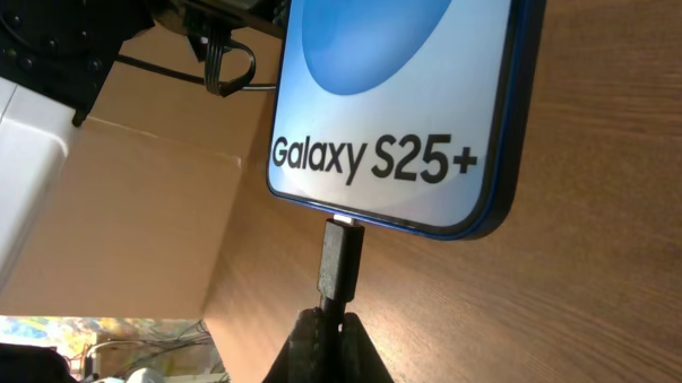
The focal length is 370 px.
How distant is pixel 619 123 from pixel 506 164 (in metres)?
0.287

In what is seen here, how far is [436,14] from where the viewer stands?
0.072 m

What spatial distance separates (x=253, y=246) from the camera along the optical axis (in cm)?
72.7

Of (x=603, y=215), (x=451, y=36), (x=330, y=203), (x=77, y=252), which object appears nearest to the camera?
(x=451, y=36)

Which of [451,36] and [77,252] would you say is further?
[77,252]

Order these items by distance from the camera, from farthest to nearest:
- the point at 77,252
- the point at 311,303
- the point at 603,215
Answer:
the point at 77,252 → the point at 311,303 → the point at 603,215

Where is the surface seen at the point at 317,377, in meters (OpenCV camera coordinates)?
(-0.004, 0.034, 0.066)

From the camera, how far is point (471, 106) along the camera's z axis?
65 millimetres

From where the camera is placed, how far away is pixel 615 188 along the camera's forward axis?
0.270 meters

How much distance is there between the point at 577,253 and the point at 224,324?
26.94 inches

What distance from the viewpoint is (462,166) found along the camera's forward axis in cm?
6.5

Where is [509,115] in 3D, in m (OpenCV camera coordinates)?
(0.028, -0.012, 0.061)

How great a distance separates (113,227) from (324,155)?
0.805 m

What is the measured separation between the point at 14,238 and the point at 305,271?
15.93 inches

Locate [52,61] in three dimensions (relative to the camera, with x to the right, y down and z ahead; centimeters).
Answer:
(-13.6, -6.1, 16.9)

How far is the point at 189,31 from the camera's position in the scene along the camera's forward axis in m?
0.210

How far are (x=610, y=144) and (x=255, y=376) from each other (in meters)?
0.605

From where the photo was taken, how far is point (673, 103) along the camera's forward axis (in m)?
0.254

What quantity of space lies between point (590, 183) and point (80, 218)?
32.70 inches

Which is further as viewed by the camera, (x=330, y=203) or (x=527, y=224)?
(x=527, y=224)

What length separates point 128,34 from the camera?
18.3 centimetres

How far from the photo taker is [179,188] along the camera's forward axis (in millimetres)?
791

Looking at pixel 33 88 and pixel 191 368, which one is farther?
pixel 191 368
